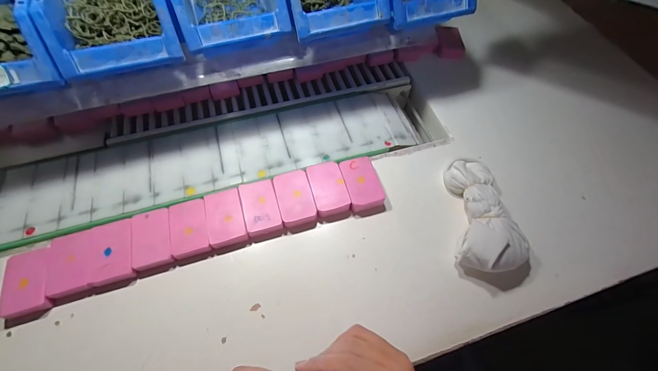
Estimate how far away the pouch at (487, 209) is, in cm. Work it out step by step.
Endpoints: (475, 159), (494, 272)
Physical size ~ 14.8 cm
Size in pixels = sqrt((494 - 475)**2 + (272 - 159)**2) = 115 px
Focal length ~ 290 px
Distance from the camera = focal length * physical size / size in pixels = 290 * 14.8 / 115 = 37.3 cm
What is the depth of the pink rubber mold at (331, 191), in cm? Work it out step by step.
Endpoints: (321, 163), (338, 219)
Physical size ~ 7.9 cm
Size in pixels = sqrt((338 - 321)**2 + (219 - 163)**2) = 59 px
Distance from the camera = focal length * physical size / size in pixels = 290 * 7.9 / 59 = 38.8 cm
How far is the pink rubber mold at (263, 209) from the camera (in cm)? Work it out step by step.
Endpoints: (253, 182), (266, 239)
Physical size ~ 7.5 cm
Size in pixels = sqrt((266 - 253)**2 + (239 - 182)**2) = 58 px
Distance from the camera = focal length * physical size / size in pixels = 290 * 7.5 / 58 = 37.5 cm
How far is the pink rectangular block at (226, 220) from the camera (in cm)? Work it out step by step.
Endpoints: (220, 191), (233, 248)
Physical size ~ 7.4 cm
Size in pixels = sqrt((233 - 220)**2 + (248 - 191)**2) = 58 px
Distance from the camera = focal length * physical size / size in pixels = 290 * 7.4 / 58 = 37.0 cm
